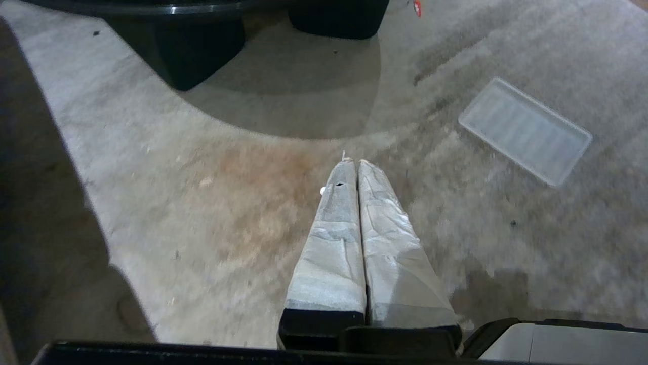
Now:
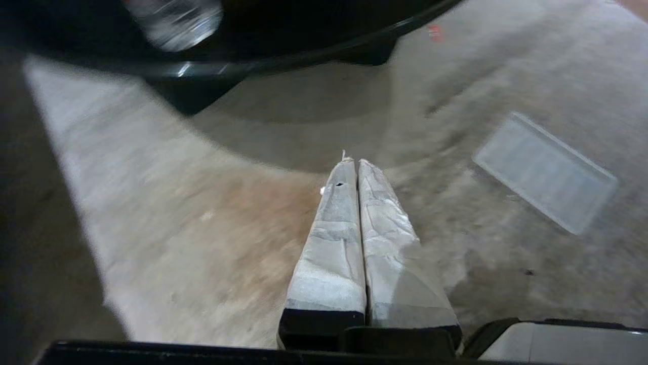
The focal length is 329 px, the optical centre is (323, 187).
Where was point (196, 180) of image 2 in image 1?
[194, 149]
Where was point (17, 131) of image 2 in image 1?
[18, 108]
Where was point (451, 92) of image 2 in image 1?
[436, 61]
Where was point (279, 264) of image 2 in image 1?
[276, 223]
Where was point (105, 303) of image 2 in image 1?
[110, 264]
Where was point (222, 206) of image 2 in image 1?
[220, 172]
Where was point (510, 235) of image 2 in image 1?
[494, 190]
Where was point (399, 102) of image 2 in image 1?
[387, 72]
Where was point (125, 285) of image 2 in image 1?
[129, 246]
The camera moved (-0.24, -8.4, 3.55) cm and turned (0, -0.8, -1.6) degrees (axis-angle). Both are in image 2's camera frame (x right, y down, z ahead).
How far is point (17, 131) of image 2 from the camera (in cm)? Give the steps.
In image 1: (18, 108)
Lens distortion: small
With the camera's turn undone = (18, 108) rotated by (0, 0.8, 1.6) degrees = (29, 101)
Disparity in y = 101 - 131 = -30 px
Pixels from centre = 101 - 187 = -86 px
Depth = (focal length * move down - pixels from centre * move ahead) / disparity = (329 * (-8.4) - (-86) * 3.55) / (-30) = (-2763.6 - (-305.3)) / (-30) = -2458.3 / (-30) = 81.9 cm
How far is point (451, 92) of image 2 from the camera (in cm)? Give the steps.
In image 1: (436, 61)
Lens distortion: small
With the camera's turn undone = (436, 61) rotated by (0, 0.8, 1.6) degrees = (445, 64)
Disparity in y = 64 - 92 = -28 px
Pixels from centre = 64 - 187 = -123 px
Depth = (focal length * move down - pixels from centre * move ahead) / disparity = (329 * (-8.4) - (-123) * 3.55) / (-28) = (-2763.6 - (-436.65)) / (-28) = -2326.95 / (-28) = 83.1 cm
